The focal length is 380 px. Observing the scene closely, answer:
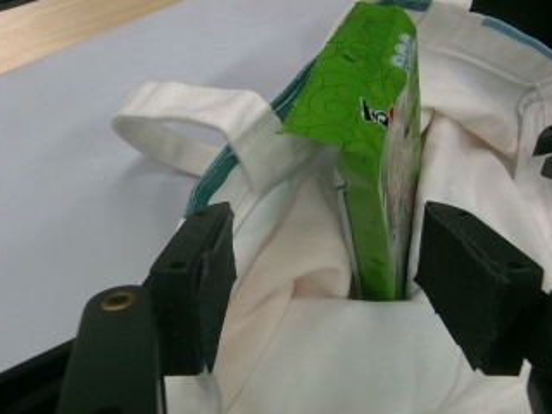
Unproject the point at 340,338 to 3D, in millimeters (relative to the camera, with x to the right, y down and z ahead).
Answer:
(28, 57, 160)

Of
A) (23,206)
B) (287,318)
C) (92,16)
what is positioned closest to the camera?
(287,318)

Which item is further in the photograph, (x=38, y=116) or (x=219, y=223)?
(x=38, y=116)

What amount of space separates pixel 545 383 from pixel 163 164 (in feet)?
0.728

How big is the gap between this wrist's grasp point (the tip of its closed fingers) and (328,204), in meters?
0.070

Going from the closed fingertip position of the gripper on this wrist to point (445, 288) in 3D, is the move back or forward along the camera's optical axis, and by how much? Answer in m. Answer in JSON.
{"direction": "back", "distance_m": 0.026}

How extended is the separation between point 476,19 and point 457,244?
0.238 meters

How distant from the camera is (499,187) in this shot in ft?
0.836

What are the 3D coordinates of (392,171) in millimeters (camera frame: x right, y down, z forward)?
(46, -14, 146)

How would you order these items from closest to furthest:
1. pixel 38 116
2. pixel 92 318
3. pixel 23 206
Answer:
pixel 92 318 → pixel 23 206 → pixel 38 116

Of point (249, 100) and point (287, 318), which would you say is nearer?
point (249, 100)

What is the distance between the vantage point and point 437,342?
172 mm

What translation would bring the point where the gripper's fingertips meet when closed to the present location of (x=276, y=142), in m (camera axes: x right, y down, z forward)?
(-0.013, -0.033, 0.034)

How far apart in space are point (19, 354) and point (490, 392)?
0.716 feet

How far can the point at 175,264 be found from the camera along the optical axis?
73 millimetres

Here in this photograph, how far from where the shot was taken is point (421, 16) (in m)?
0.254

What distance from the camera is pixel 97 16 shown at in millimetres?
320

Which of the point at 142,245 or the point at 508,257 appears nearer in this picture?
the point at 508,257

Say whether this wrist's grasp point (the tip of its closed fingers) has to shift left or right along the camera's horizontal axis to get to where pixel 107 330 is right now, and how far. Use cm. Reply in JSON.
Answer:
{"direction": "left", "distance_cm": 4.1}

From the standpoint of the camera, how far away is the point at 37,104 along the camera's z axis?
24.7 cm

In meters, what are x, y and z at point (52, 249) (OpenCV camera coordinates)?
(-0.119, 0.023, 0.204)

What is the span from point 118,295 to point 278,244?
4.18 inches

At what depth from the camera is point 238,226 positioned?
154 millimetres

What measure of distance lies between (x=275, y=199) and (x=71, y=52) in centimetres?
21.1

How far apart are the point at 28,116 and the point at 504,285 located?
273 millimetres

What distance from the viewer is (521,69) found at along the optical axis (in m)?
0.268

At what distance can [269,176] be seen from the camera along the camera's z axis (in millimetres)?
151
